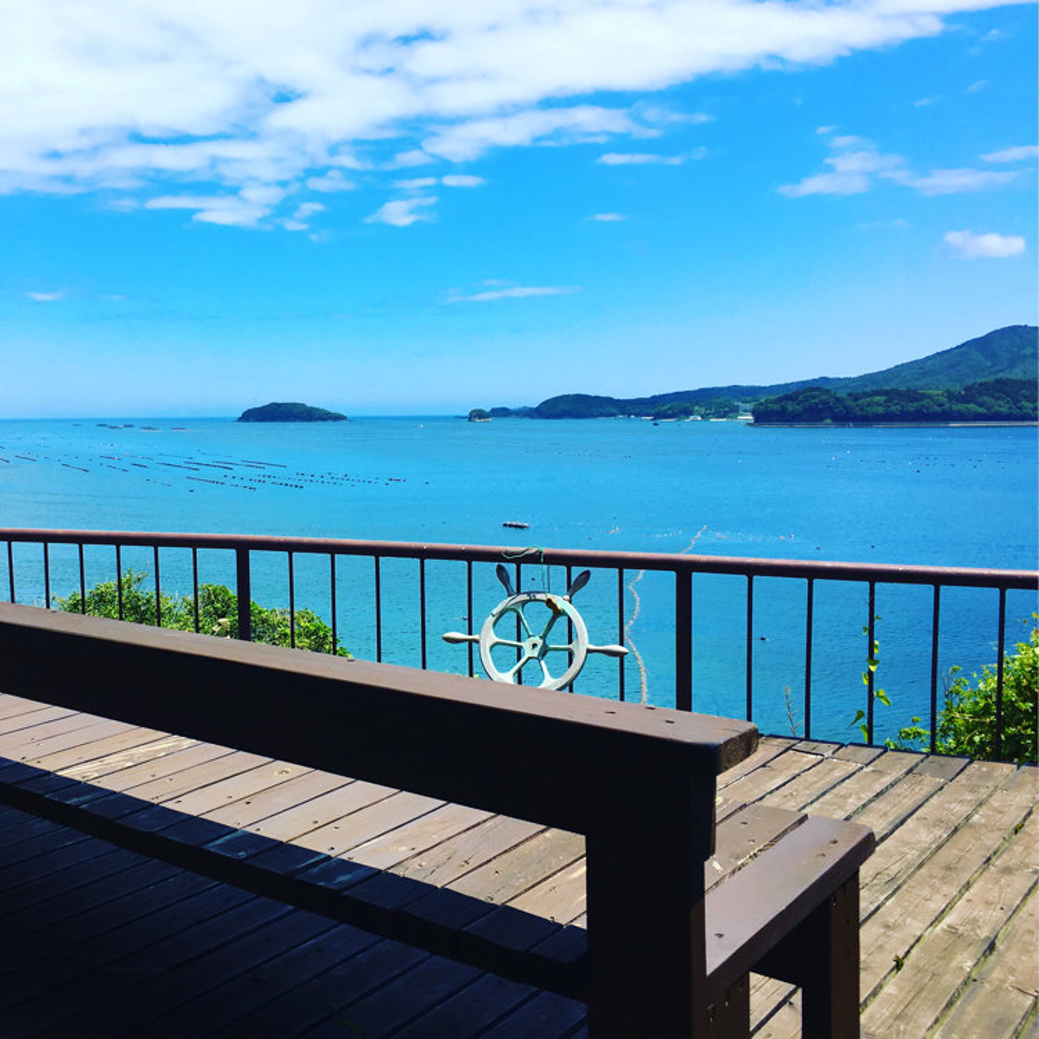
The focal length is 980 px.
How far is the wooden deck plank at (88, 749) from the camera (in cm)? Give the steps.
Endpoints: (26, 760), (166, 736)
True size ≈ 38.0 cm
Size in the image = √((166 − 26)² + (760 − 736)²) = 142 px
Depth = focal length × true size / size in the image = 980 × 38.0 / 142 = 262.3 cm
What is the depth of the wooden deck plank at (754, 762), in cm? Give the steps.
Endpoints: (717, 788), (787, 738)
True size ≈ 38.4 cm
Size in the image = √((787 − 717)² + (788 − 738)²) = 86 px
Depth = focal length × true size / size in the image = 980 × 38.4 / 86 = 437.6 cm
